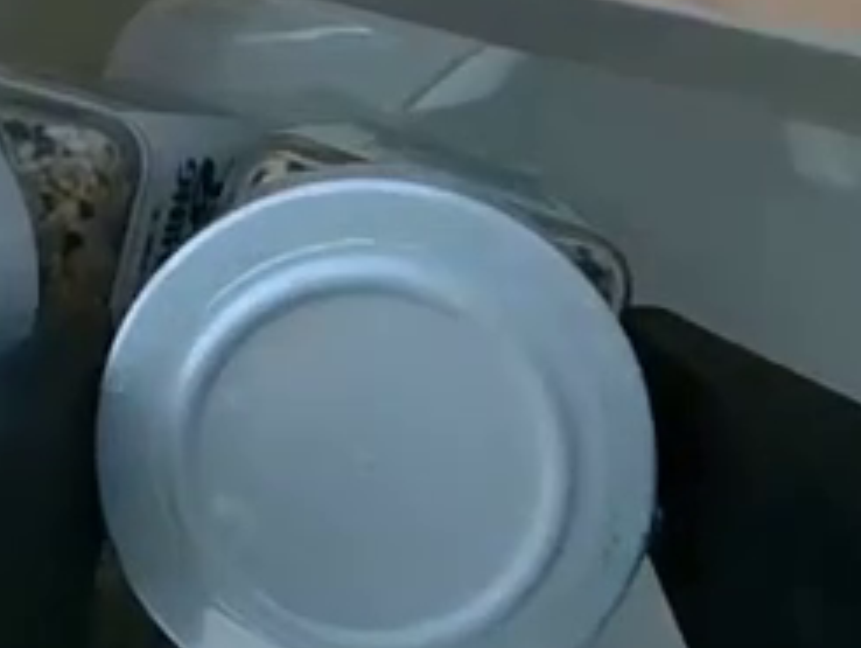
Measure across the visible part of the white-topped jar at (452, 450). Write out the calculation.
Physical size ≈ 4.2 cm
Opposite edges: (99, 450), (652, 450)
Size in pixels = 652 - 99 = 553 px
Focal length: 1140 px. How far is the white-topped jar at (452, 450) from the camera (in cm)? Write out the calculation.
Depth = focal length * physical size / size in pixels = 1140 * 4.2 / 553 = 8.7 cm
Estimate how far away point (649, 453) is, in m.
0.083
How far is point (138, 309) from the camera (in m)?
0.088
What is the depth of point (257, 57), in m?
0.201
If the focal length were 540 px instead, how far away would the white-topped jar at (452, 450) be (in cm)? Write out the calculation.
Depth = focal length * physical size / size in pixels = 540 * 4.2 / 553 = 4.1 cm
